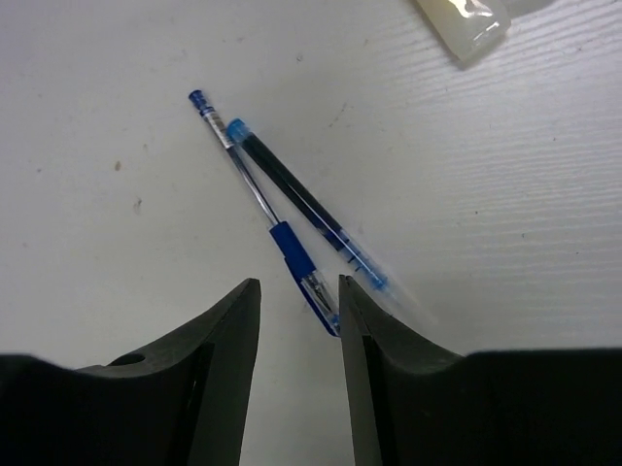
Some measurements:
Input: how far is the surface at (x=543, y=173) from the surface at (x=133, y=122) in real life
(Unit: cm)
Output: It comes to 21.4 cm.
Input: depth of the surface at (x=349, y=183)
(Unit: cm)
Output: I'd estimate 18.4 cm.
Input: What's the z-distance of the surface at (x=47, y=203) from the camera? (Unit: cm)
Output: That's 25.7 cm.
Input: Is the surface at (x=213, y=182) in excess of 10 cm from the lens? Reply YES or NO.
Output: YES
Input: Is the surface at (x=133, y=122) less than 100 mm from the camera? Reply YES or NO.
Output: NO
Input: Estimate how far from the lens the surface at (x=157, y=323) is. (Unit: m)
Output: Somewhere near 0.236 m.
